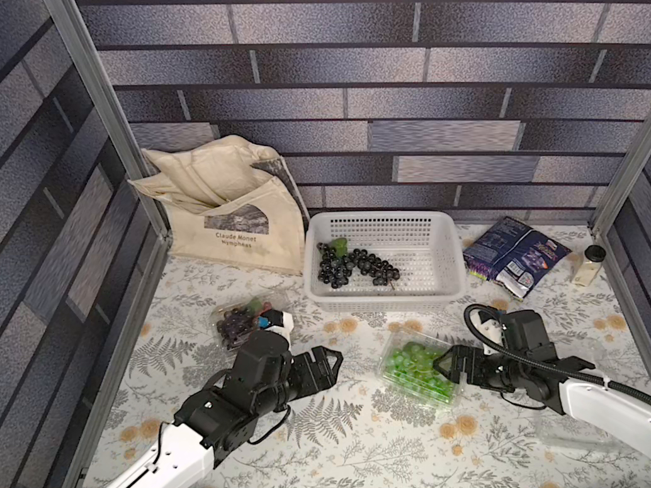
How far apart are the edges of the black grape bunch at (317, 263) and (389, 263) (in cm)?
17.6
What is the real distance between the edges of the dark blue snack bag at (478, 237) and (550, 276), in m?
0.20
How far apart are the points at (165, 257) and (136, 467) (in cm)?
77.3
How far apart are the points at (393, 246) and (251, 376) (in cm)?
65.2
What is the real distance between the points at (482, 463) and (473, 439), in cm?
4.4
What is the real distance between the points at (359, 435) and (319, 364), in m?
0.25
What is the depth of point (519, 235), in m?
1.15
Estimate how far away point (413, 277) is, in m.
1.12
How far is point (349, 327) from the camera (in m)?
1.03
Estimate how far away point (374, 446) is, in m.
0.87
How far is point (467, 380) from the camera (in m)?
0.79
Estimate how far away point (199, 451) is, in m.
0.52
